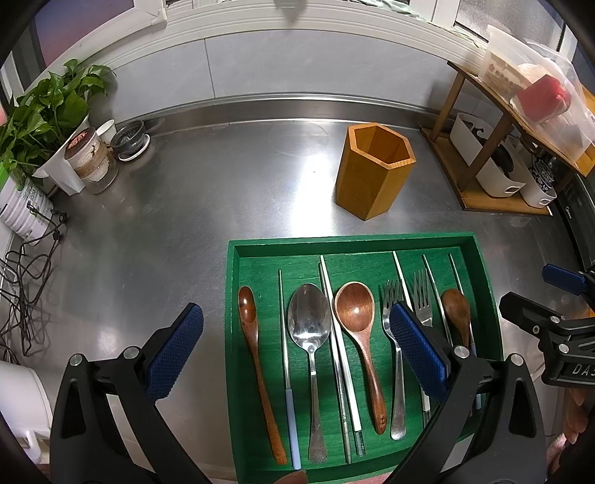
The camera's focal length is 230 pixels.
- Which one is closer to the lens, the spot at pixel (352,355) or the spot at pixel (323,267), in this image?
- The spot at pixel (352,355)
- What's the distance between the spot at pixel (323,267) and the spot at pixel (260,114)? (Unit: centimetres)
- 32.8 cm
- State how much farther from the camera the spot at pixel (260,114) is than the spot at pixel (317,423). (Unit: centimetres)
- 22.5 cm
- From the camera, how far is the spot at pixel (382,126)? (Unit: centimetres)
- 25.5 cm
